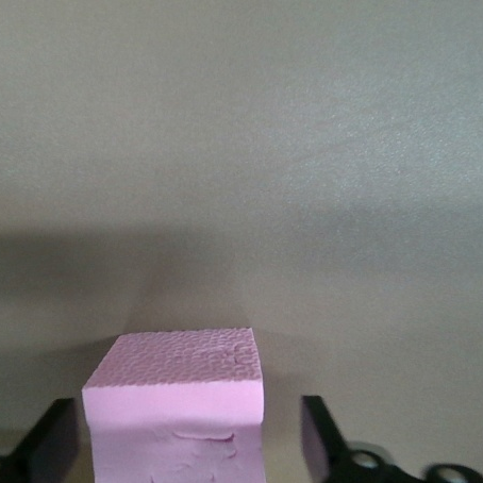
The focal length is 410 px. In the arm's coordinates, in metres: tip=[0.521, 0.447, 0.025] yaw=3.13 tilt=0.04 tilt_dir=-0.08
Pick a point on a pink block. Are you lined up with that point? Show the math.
Pink block: pixel (177, 427)
Spot straight below the gripper: (189, 406)
Error right in the image ~ 0.000 m
Error up in the image ~ 0.011 m, after correcting for the viewing angle (in raw pixels, the point is below the landing spot)
Image right, in the arm's axes = (cos(yaw), sin(yaw)) = (cos(3.13), sin(3.13)) = (-1.000, 0.012)
Image up, in the arm's axes = (-sin(yaw), cos(yaw)) = (-0.012, -1.000)
Move = error right * image right + error up * image up = 0.000 * (-1.000, 0.012) + 0.011 * (-0.012, -1.000) = (0.000, -0.011) m
Target = tip + move = (0.521, 0.447) + (0.000, -0.011) = (0.521, 0.436) m
Length of the move = sqrt(0.000**2 + (-0.011)**2) = 0.011 m
Lined up (within 0.02 m)? 0.011 < 0.02, so yes
